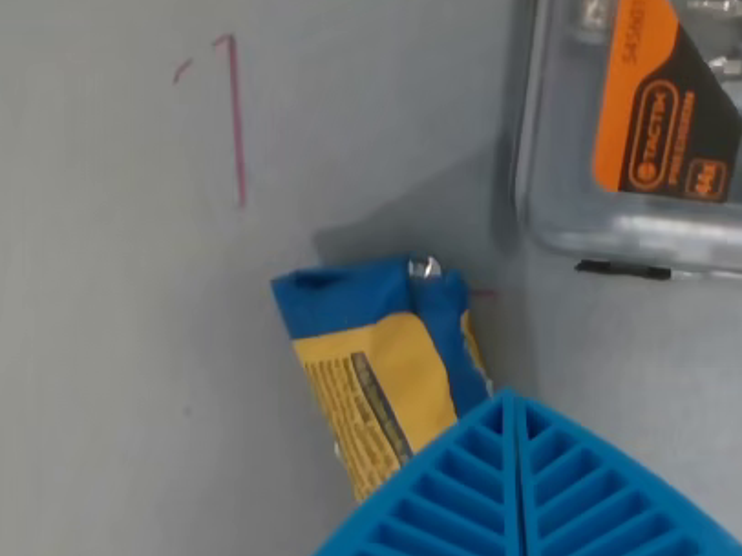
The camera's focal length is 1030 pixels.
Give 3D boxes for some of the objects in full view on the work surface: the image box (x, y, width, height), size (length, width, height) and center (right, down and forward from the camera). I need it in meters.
1. blue and yellow packet: [272, 258, 220, 243]; [0.043, 0.037, 0.033]; [0.006, 0.015, 0.221] m

